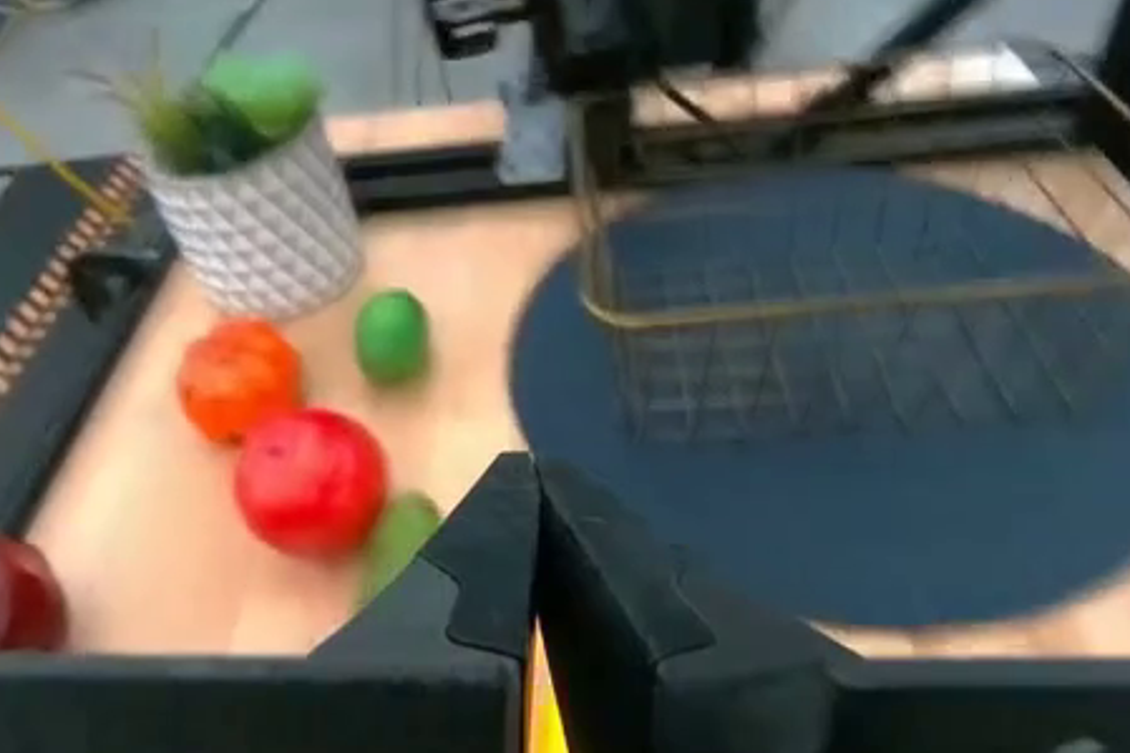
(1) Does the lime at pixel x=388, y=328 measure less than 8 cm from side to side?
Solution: Yes
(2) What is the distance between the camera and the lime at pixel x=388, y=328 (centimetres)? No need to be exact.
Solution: 52
